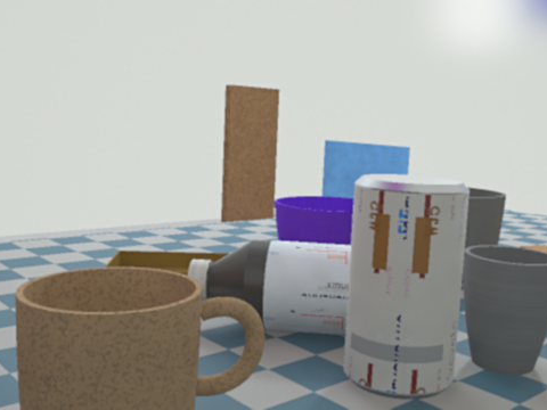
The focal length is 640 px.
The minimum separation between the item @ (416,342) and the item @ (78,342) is 2.4 inches.
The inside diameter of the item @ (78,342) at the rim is 3.1 inches.
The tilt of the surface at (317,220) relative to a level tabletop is 85 degrees.
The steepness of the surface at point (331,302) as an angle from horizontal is 88 degrees.
